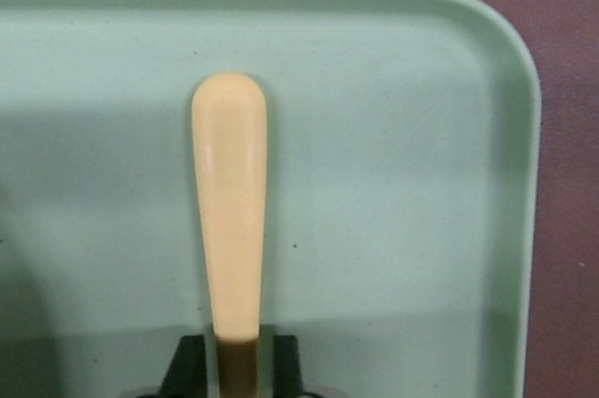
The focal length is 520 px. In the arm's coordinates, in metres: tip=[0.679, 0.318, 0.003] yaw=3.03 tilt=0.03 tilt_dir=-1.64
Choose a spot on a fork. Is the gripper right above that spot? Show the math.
Fork: at (230, 202)
Where the gripper would land: (239, 364)
Offset right in the image ≈ -0.001 m
Offset up in the image ≈ 0.054 m
Image right, in the arm's axes = (cos(yaw), sin(yaw)) = (cos(3.03), sin(3.03)) = (-0.994, 0.111)
Image up, in the arm's axes = (-sin(yaw), cos(yaw)) = (-0.111, -0.994)
Move = offset right × image right + offset up × image up = -0.001 × (-0.994, 0.111) + 0.054 × (-0.111, -0.994) = (-0.005, -0.054) m
Target = tip + move = (0.679, 0.318) + (-0.005, -0.054) = (0.674, 0.264) m
Distance to move = √((-0.005)² + (-0.054)²) = 0.054 m
Lined up (within 0.02 m)? 0.054 ≥ 0.02, so no
